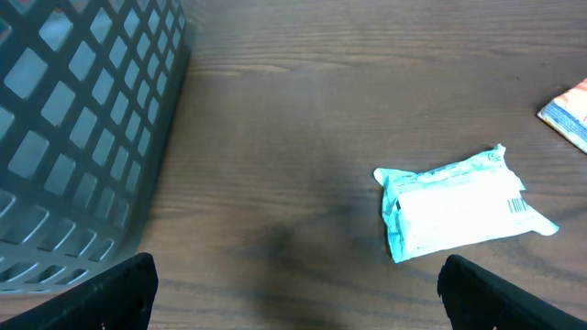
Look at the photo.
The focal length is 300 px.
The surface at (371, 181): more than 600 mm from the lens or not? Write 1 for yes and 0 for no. 0
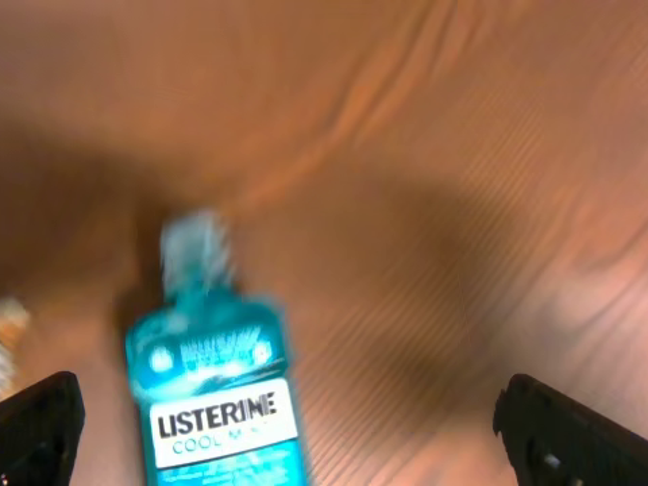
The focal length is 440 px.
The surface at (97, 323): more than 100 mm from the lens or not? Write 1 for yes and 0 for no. 1
